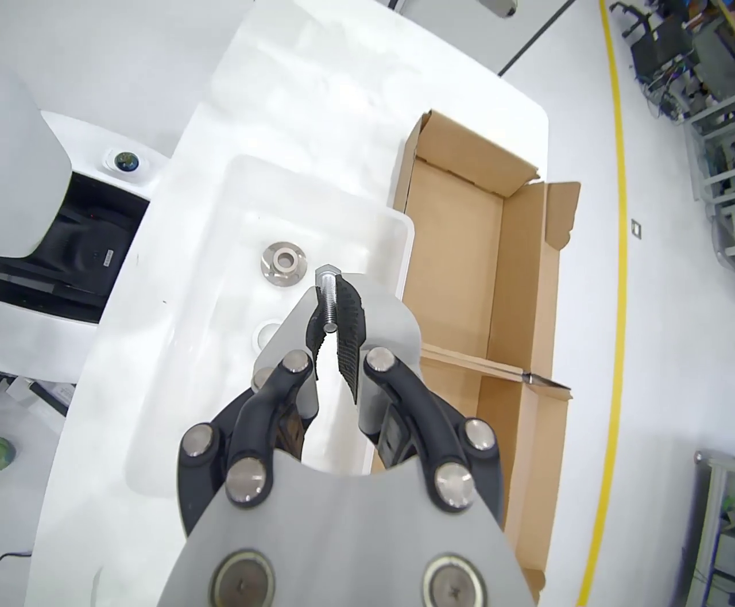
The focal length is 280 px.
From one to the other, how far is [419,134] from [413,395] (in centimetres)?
40.1

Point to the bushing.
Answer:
(281, 262)

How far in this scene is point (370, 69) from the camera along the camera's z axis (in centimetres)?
43.9

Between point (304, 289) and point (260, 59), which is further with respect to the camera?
point (260, 59)

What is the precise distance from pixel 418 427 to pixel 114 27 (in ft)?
5.514

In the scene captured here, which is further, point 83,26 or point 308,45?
point 83,26

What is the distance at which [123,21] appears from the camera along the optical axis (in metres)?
0.983

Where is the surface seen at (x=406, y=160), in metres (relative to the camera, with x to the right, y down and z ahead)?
(0.078, -0.193, 0.398)

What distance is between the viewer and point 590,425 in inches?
55.00

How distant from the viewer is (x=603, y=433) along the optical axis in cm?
141.8

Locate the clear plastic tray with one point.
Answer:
(395, 230)

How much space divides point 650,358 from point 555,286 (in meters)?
1.888

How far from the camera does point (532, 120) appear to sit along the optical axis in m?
0.543

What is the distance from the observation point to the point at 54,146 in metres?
0.275

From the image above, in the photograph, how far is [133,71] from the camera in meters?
0.969

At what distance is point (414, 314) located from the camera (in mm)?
391

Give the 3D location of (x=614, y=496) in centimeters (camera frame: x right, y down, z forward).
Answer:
(147.5, 114.0, 138.9)

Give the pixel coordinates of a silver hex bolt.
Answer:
[327,298]

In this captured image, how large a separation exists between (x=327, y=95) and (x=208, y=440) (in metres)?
0.476

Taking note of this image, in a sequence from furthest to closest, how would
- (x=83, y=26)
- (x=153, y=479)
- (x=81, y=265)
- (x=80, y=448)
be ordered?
(x=83, y=26) → (x=81, y=265) → (x=80, y=448) → (x=153, y=479)
